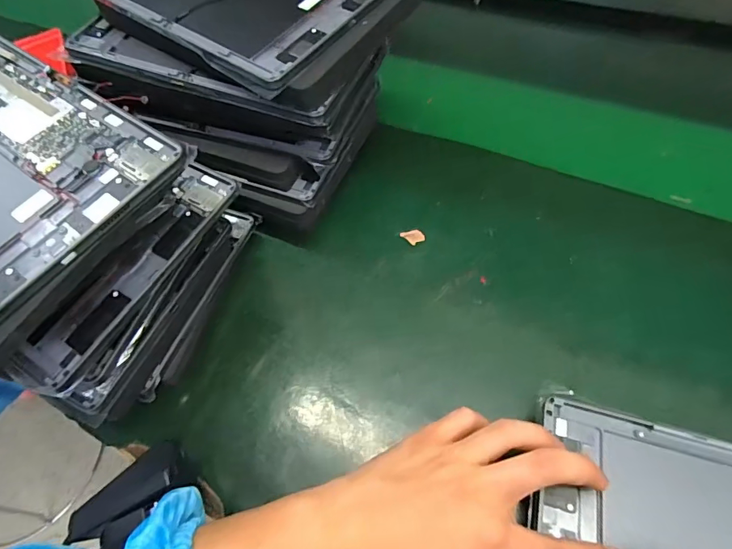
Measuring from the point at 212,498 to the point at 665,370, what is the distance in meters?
0.330

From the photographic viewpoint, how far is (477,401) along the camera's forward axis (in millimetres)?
331

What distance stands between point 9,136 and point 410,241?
0.303 meters

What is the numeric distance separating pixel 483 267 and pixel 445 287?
39 mm

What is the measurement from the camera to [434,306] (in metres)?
0.371

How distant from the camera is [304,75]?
0.943ft

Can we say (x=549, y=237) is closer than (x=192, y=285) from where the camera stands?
No

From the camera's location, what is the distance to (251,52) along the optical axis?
299 millimetres

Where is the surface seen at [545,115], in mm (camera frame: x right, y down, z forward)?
(200, -180, 496)

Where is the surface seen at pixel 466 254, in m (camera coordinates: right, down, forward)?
(0.087, -0.020, 0.394)

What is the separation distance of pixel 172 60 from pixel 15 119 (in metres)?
0.127

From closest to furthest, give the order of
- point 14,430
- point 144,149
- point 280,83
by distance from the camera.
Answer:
point 144,149
point 280,83
point 14,430

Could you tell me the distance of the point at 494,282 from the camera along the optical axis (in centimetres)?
38.0

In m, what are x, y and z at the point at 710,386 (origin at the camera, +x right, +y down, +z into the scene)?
(0.236, 0.075, 0.328)

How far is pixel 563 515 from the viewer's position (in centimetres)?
27.8

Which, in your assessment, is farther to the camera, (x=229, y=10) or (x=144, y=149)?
(x=229, y=10)

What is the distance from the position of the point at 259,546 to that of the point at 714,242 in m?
0.396

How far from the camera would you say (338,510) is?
247mm

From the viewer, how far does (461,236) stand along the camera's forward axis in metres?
0.404

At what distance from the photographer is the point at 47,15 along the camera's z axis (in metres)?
0.902

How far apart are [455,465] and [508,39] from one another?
0.619 meters

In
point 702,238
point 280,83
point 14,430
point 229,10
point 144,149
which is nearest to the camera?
point 144,149

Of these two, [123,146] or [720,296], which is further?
[720,296]
